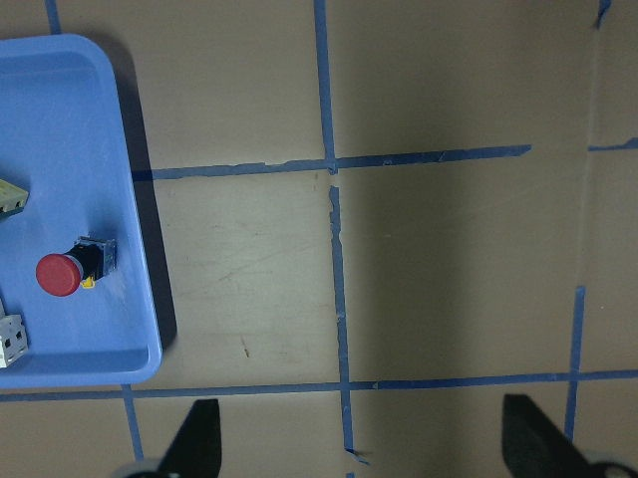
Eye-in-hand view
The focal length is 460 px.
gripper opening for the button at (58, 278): 1.5 in.
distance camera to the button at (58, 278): 15.5 in.
